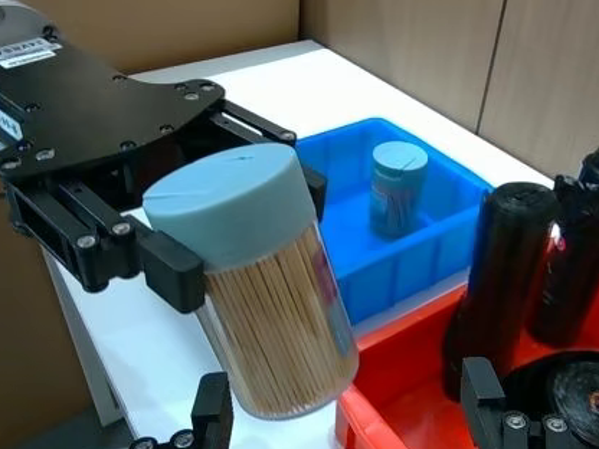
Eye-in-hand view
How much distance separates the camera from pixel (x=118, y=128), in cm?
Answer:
Estimated at 19.6 cm.
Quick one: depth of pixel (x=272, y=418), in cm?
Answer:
About 18.6 cm from the camera.
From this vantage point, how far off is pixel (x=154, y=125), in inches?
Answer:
Looks like 7.8 in.
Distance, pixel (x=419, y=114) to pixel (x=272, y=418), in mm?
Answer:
It's about 615 mm.
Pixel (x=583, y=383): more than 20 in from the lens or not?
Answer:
no
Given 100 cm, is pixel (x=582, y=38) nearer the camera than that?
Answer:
yes
